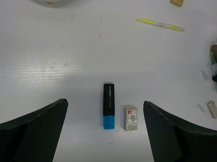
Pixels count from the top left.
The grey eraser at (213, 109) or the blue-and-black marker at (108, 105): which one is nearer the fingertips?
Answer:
That's the blue-and-black marker.
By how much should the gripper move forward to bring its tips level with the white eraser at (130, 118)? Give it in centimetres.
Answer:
Around 7.5 cm to go.
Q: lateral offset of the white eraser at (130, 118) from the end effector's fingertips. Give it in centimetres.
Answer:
5.4 cm to the right, approximately.
